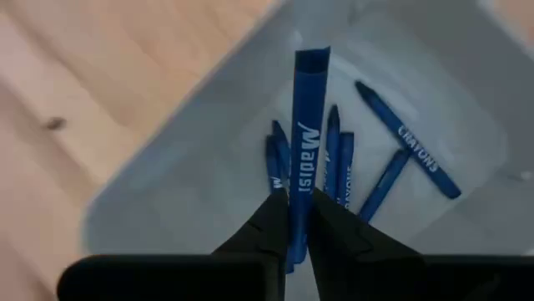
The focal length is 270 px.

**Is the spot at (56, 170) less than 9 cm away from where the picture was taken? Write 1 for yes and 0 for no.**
0

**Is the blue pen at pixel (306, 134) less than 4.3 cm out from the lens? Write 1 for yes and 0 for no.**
0

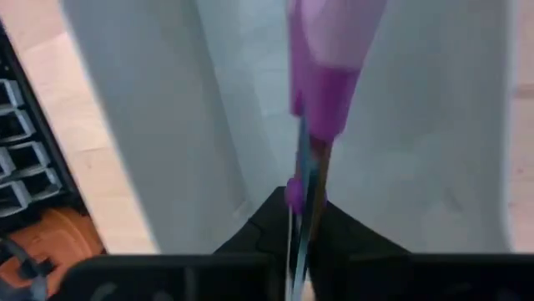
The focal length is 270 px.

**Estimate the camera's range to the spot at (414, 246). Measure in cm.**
15.8 cm

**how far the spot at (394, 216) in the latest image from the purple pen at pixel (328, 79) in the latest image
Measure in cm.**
12.7 cm

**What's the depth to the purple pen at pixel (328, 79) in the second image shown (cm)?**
5.9 cm

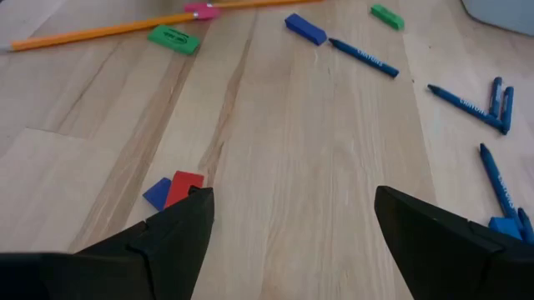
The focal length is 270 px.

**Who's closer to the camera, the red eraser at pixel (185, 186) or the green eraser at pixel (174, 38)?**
The red eraser

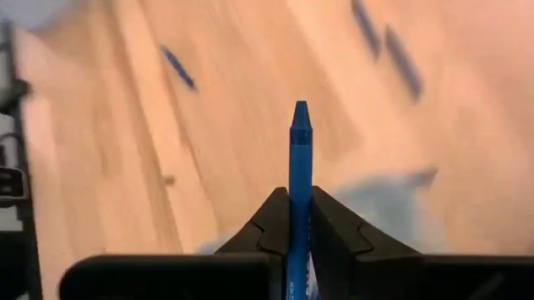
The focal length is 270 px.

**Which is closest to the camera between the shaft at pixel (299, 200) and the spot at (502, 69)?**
The shaft at pixel (299, 200)

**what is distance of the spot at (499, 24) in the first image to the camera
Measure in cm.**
15.1 cm

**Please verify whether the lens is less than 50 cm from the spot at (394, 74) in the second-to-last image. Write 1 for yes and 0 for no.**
1

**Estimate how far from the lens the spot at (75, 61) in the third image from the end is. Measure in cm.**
20.5 cm

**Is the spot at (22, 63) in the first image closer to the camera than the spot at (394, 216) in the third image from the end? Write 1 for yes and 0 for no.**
0

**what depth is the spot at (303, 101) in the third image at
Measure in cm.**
25.7 cm

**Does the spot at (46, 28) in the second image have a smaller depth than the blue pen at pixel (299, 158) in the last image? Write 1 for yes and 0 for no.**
0

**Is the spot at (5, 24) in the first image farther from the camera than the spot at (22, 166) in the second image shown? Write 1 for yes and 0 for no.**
0

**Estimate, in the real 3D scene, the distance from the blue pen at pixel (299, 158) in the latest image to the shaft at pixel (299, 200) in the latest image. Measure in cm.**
1.4 cm

